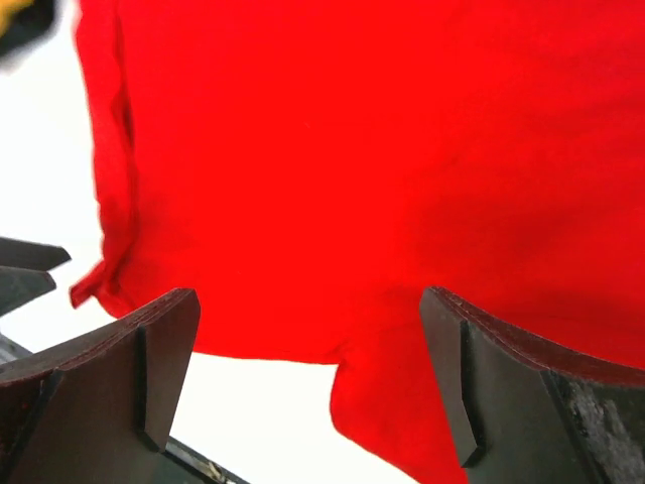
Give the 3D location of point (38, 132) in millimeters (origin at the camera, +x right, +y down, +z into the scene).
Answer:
(-359, -140, 490)

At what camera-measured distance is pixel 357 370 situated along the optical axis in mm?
247

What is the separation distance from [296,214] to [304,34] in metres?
0.11

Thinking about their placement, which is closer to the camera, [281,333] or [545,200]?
[545,200]

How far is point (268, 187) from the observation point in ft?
0.91

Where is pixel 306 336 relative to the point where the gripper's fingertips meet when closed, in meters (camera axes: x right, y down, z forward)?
(-0.006, 0.043, 0.120)

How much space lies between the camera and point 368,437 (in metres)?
0.24

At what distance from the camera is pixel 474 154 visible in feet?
0.65

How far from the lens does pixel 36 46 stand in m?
0.47

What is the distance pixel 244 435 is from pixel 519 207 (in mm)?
266

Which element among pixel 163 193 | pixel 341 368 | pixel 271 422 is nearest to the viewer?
pixel 341 368

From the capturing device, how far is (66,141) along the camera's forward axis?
450 mm

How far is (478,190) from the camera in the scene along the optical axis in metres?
0.20

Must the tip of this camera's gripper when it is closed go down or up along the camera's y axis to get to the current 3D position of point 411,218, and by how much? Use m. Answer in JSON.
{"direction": "up", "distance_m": 0.034}

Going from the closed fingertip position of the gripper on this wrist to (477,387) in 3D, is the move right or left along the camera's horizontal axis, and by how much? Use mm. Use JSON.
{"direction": "right", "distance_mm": 43}

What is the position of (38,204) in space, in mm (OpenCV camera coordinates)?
(-370, -52, 504)

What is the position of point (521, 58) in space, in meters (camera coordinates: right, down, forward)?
(0.092, -0.087, 0.184)

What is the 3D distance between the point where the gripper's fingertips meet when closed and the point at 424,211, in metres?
0.10

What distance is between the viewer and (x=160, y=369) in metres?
0.11

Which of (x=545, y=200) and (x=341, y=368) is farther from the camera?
(x=341, y=368)

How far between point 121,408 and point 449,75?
20.1cm

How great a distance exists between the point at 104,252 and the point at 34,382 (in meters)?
0.38

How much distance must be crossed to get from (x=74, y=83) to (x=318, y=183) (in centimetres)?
35.1

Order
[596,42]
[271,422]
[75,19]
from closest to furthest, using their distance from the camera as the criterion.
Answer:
[596,42] < [271,422] < [75,19]

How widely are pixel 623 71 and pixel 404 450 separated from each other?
0.21 m

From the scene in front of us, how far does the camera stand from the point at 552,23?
17.6cm

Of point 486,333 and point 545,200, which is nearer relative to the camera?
point 486,333
